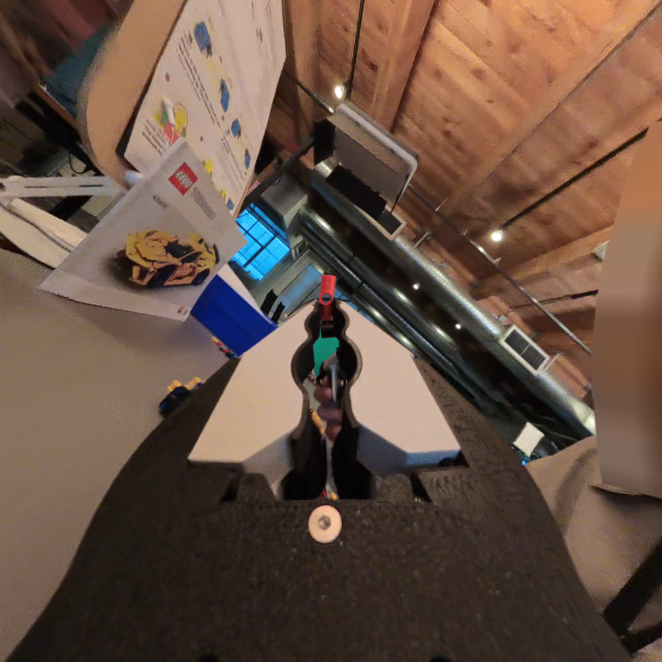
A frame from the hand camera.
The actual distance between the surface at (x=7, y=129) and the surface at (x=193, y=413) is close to 3.611 m.
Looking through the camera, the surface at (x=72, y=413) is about 0.166 m away.
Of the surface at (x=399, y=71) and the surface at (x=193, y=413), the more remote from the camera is the surface at (x=399, y=71).
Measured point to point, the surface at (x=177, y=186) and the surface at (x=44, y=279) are 0.149 m apart.
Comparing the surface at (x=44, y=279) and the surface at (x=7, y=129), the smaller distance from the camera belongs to the surface at (x=44, y=279).
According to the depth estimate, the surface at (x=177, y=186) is 0.291 m from the camera.
